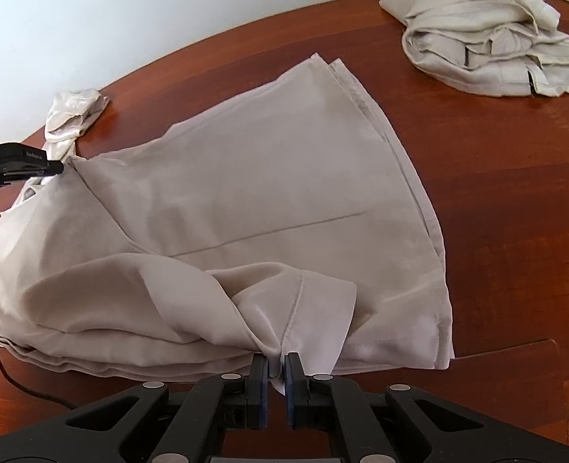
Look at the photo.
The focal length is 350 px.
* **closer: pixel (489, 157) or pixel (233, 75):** pixel (489, 157)
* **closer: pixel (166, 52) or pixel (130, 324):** pixel (130, 324)
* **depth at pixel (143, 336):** 25.3 cm
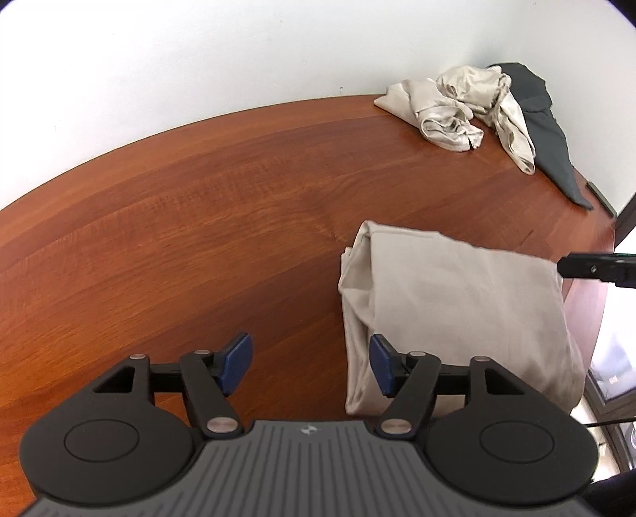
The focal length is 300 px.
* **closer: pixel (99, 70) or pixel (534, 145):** pixel (99, 70)
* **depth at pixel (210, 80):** 39.9 cm
